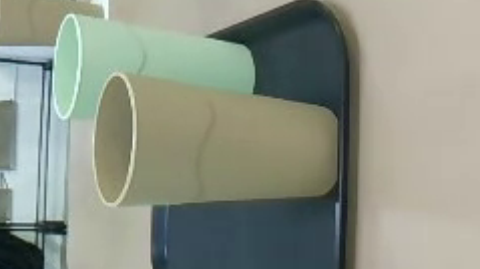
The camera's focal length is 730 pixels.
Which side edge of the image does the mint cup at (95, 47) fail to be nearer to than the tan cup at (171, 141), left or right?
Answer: right
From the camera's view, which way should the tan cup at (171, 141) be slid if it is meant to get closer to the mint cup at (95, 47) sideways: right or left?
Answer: left
